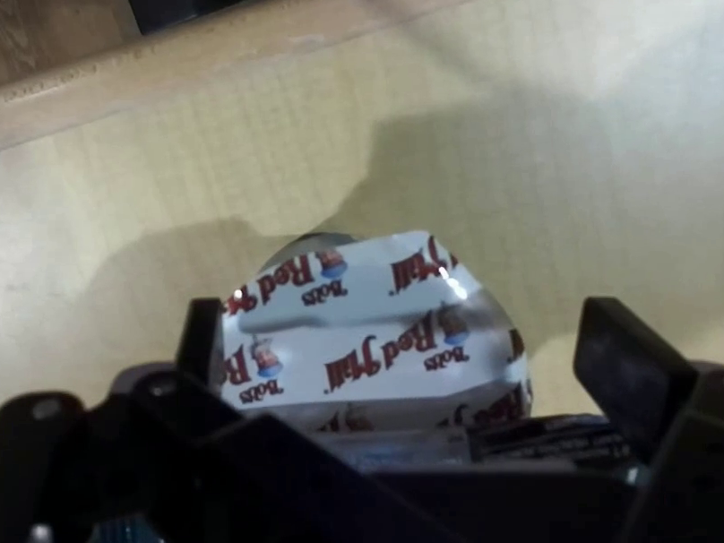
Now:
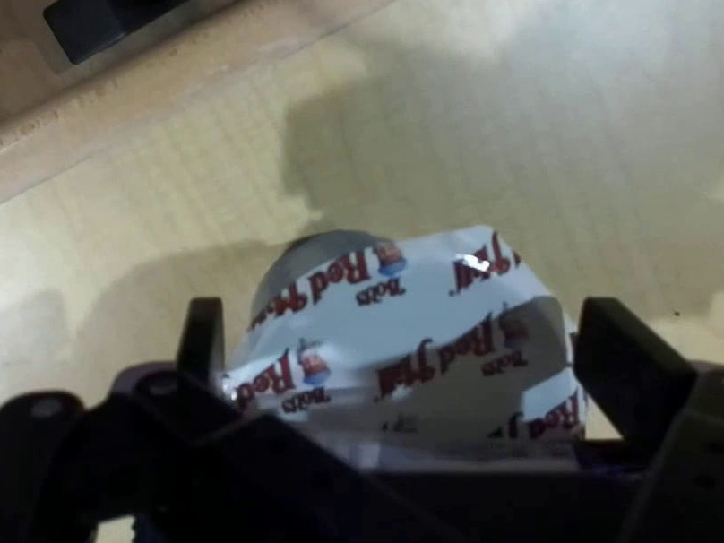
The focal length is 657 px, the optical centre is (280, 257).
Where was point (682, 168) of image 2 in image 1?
[676, 222]
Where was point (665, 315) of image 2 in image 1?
hidden
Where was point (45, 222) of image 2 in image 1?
[67, 164]
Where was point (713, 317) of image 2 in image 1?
hidden
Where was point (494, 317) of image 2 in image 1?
[433, 315]
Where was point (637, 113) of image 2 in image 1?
[640, 161]
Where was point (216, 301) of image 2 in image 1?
on the gripper
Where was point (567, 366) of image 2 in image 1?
moved
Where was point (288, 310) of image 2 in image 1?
moved
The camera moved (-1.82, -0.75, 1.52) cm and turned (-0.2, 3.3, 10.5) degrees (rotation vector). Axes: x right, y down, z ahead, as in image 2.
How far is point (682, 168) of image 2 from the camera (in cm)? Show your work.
Same point in image 1: (676, 222)
Lens distortion: small
With the camera's turn undone = (676, 222) rotated by (0.2, -3.3, -10.5) degrees = (614, 155)
Parallax in x = 614 - 682 = -68 px
Pixels from centre = 614 - 280 = 334 px
Depth = (focal length * move right - pixels from centre * move ahead) / parallax = (657 * (-1.82) - 334 * 1.52) / (-68) = (-1195.74 - 507.68) / (-68) = -1703.42 / (-68) = 25.1 cm
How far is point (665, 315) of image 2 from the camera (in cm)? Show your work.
Same point in image 1: hidden, so can't triangulate
Estimated depth ≈ 26.2 cm
